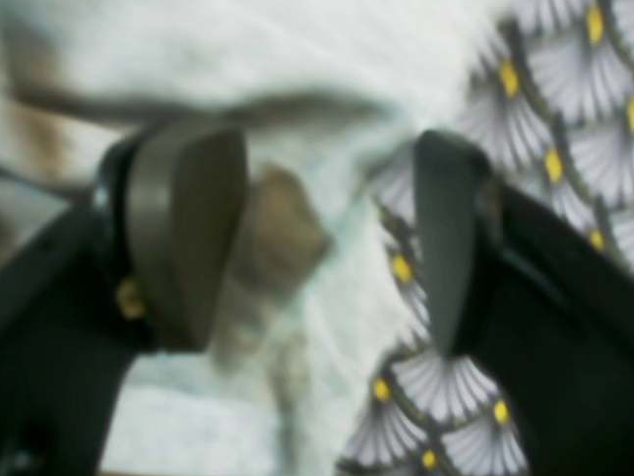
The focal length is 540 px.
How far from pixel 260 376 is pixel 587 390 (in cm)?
9.4

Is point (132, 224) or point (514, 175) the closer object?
point (132, 224)

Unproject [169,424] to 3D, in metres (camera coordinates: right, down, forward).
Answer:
(-0.039, 0.049, 0.147)

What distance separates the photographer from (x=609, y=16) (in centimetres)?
13.5

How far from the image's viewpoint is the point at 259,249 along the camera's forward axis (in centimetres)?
13.5

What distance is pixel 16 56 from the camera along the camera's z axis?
103 mm

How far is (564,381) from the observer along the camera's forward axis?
71 millimetres

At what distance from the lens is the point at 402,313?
150 mm

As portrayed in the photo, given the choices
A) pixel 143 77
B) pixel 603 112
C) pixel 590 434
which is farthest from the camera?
pixel 603 112

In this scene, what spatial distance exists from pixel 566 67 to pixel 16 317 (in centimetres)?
13.5

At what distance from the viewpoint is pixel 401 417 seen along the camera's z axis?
0.532ft

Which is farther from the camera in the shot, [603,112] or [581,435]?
[603,112]

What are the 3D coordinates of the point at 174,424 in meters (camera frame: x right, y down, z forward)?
(-0.038, 0.049, 0.147)

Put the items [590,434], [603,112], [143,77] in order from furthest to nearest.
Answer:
[603,112], [143,77], [590,434]

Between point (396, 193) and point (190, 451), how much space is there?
89 mm

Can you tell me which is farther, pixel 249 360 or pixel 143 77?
pixel 249 360

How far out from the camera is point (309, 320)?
144mm

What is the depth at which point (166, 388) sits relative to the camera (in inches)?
5.68

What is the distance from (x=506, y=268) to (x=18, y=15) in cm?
10.5

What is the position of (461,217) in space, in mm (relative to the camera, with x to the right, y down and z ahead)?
(23, -3, 86)

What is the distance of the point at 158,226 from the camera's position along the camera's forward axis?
7.9 centimetres

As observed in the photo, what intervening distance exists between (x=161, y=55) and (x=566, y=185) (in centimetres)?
10.9

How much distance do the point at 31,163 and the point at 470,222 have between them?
0.087m
